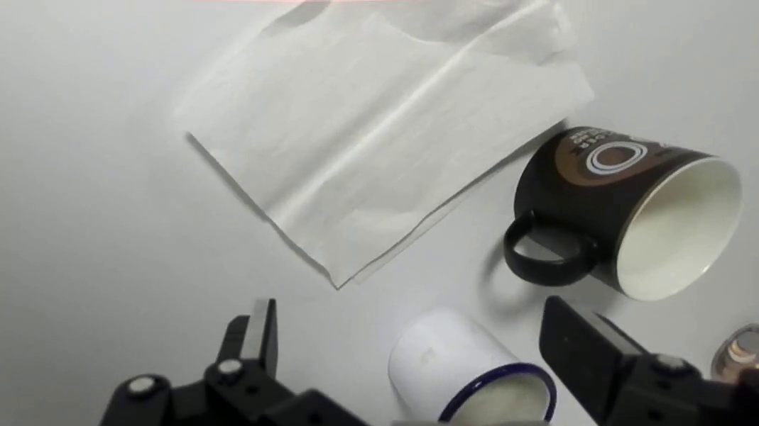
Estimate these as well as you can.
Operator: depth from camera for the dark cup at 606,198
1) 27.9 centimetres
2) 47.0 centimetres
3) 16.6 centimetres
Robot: 1) 27.9 centimetres
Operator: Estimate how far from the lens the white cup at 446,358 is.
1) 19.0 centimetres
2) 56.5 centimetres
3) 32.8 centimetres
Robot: 3) 32.8 centimetres
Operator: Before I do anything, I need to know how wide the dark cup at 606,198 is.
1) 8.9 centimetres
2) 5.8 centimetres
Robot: 1) 8.9 centimetres
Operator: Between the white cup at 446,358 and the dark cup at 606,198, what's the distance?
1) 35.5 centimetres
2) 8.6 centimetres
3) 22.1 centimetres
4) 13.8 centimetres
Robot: 4) 13.8 centimetres
